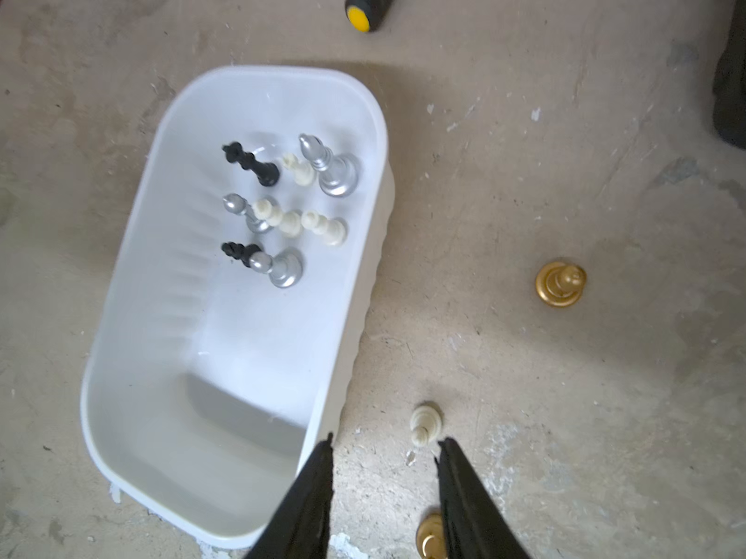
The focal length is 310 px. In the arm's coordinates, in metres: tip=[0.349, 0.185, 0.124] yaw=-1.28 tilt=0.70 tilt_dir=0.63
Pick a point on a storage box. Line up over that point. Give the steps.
Storage box: pixel (132, 270)
Going straight down, the gripper lands at: (432, 397)
Gap right in the picture ≈ -0.190 m
Gap up in the picture ≈ 0.074 m
Picture right, in the arm's axes = (cos(yaw), sin(yaw)) = (cos(-1.28), sin(-1.28)) = (0.287, -0.958)
Picture up, in the arm's axes = (-sin(yaw), cos(yaw)) = (0.958, 0.287)
Move = gap right * picture right + gap up * picture up = -0.190 * (0.287, -0.958) + 0.074 * (0.958, 0.287) = (0.016, 0.203) m
Goal = tip + move = (0.349, 0.185) + (0.016, 0.203) = (0.365, 0.388) m
Distance to move = sqrt(0.016^2 + 0.203^2) = 0.204 m
Lined up before the move (within 0.02 m)? 0.204 >= 0.02, so no
